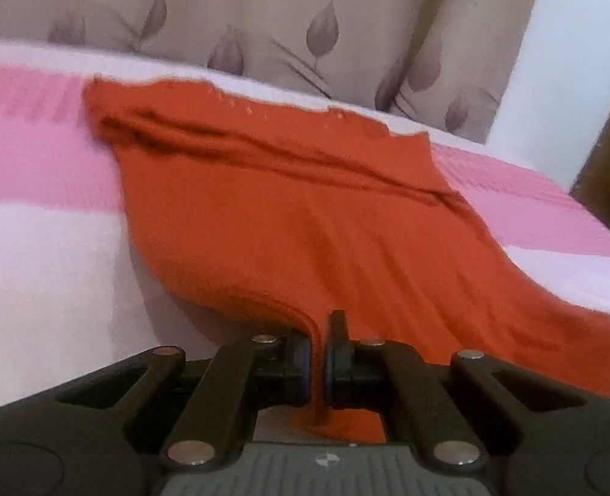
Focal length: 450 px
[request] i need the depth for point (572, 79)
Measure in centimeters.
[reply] Around 82.5cm
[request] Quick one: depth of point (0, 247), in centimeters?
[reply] Around 23.0cm
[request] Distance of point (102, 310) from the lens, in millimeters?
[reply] Around 226mm
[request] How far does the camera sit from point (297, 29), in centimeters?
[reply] Around 63.6cm
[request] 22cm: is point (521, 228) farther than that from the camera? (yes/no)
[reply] Yes
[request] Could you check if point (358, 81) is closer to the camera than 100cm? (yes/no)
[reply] Yes
